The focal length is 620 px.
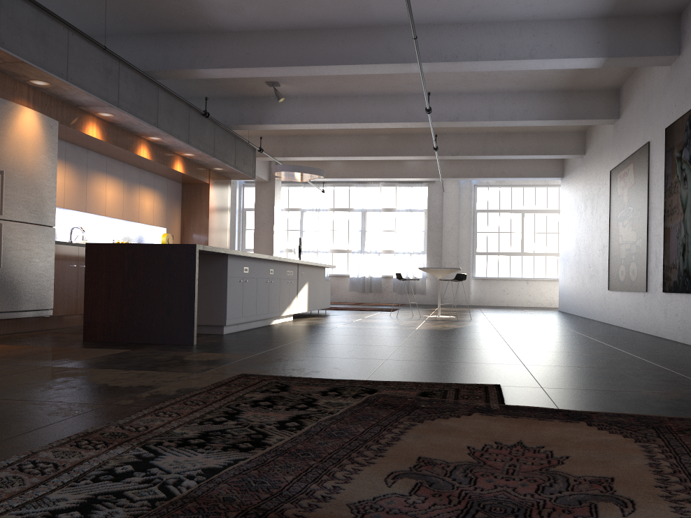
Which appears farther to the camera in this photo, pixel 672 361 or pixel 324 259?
pixel 324 259

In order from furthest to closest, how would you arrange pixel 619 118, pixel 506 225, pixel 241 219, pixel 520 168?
pixel 241 219
pixel 506 225
pixel 520 168
pixel 619 118

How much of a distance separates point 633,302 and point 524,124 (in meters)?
3.64

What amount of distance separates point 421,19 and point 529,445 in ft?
22.1

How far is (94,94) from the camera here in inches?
289

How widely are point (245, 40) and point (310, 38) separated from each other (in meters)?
0.89

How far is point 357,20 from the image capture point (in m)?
7.98

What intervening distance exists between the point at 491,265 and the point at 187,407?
17.0m

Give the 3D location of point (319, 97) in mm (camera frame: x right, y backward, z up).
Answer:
(-469, -11247, 2901)

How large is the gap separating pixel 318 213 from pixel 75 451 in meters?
17.9

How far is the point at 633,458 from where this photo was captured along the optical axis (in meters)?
2.08

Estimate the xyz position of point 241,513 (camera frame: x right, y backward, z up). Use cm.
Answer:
(-26, -156, -64)

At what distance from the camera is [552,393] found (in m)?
3.56

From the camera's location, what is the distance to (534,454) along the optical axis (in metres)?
2.15

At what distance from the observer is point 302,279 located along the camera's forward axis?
10.4 metres

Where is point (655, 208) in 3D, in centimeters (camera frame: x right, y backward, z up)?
(418, -820, 68)

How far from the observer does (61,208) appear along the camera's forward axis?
8.52 meters

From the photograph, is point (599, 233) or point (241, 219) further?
point (241, 219)

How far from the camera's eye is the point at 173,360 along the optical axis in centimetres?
479

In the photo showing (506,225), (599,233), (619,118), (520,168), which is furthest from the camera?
(506,225)

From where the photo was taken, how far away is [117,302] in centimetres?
610

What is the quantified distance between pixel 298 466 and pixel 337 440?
0.37m
